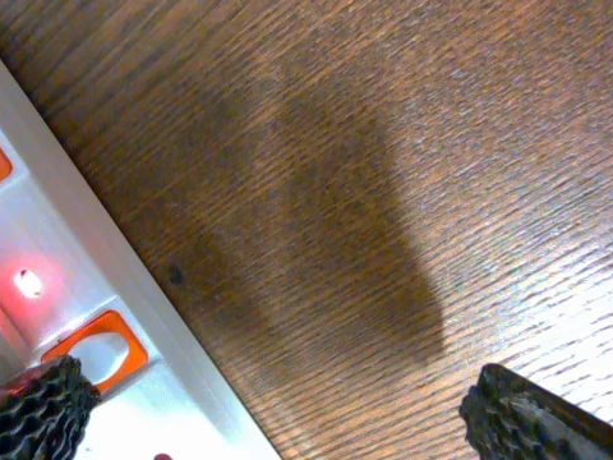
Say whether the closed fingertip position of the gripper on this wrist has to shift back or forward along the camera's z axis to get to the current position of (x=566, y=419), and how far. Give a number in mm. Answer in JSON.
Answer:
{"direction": "back", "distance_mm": 27}

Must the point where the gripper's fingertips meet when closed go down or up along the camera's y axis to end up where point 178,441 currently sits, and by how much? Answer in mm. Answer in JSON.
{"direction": "down", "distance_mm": 19}

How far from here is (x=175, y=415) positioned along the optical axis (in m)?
0.101

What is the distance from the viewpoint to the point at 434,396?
11.9 cm

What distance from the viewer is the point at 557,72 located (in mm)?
99

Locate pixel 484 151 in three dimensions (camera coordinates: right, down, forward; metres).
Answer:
(0.043, -0.019, 0.104)

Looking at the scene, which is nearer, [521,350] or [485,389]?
[485,389]

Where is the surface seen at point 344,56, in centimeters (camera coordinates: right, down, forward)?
(0.9, -4.3, 10.2)

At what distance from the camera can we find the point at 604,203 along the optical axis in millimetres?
104

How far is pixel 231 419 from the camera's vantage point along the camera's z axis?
113 millimetres

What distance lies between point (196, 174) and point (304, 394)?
0.235 ft

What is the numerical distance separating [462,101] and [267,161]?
0.050 meters

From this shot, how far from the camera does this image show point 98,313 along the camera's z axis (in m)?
0.097

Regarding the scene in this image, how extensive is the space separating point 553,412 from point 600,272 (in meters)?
0.052

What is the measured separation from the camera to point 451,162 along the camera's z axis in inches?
4.14

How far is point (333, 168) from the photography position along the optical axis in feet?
0.358

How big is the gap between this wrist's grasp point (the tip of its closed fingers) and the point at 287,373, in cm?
2.9

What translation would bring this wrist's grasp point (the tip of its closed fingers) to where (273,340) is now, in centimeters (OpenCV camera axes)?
(-0.3, -0.2, 2.6)

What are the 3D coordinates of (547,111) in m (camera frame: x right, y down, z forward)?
(0.056, -0.028, 0.101)

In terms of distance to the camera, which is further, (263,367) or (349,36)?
(263,367)

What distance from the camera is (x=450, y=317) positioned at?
4.47 inches

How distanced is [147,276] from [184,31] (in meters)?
0.067

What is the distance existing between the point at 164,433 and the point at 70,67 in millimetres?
101
